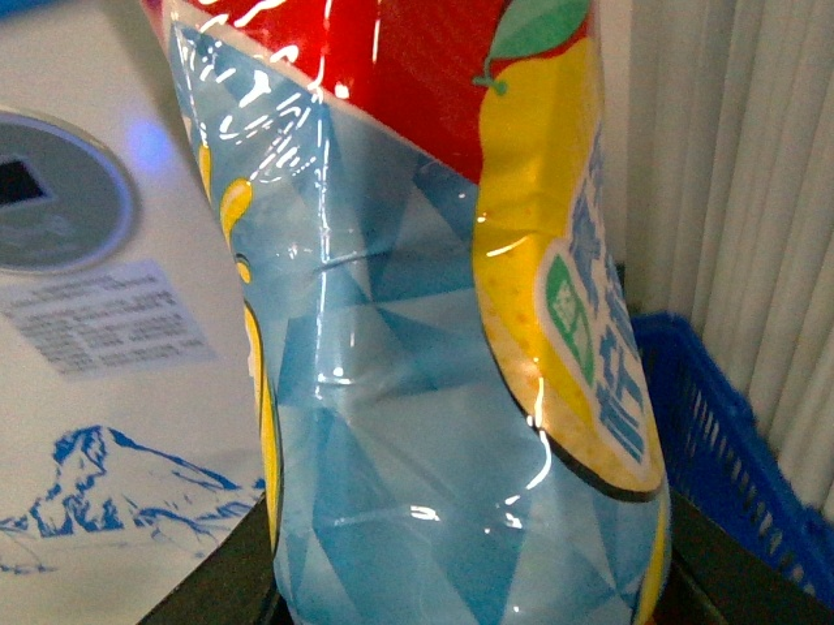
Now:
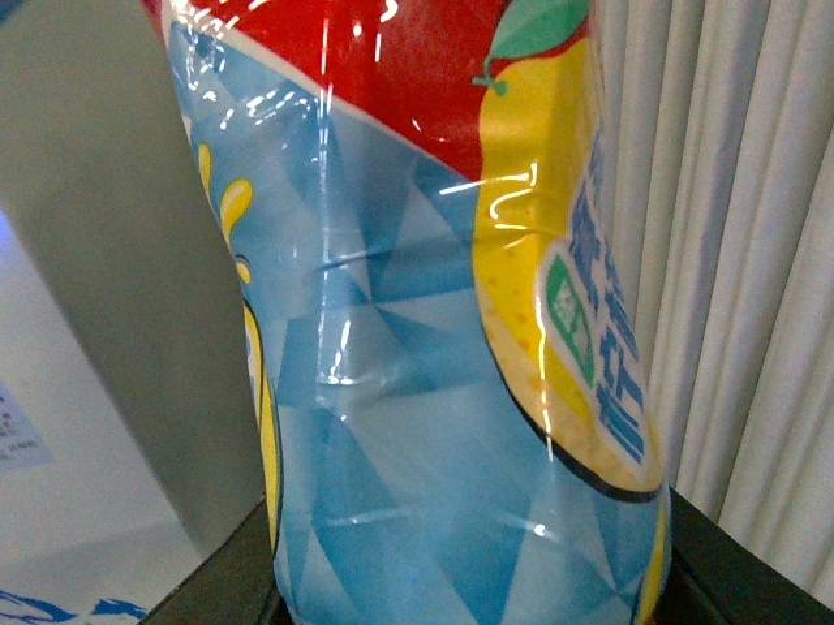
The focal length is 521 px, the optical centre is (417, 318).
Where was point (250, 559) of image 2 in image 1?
on the gripper
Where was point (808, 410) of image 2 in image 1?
out of view
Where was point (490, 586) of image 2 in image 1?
moved
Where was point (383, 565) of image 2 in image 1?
moved
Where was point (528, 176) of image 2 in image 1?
moved
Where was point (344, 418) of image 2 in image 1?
moved
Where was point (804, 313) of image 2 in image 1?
out of view
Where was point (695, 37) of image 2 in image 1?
out of view
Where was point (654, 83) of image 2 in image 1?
out of view
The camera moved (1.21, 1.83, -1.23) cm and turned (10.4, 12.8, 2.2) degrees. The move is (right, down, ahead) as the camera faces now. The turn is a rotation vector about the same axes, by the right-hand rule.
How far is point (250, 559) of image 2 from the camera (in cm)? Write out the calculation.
In image 1: it moves with the camera, so can't triangulate
Depth ≈ 6.6 cm
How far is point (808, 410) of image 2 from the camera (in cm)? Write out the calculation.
In image 1: out of view, so can't triangulate
Depth ≈ 36.2 cm
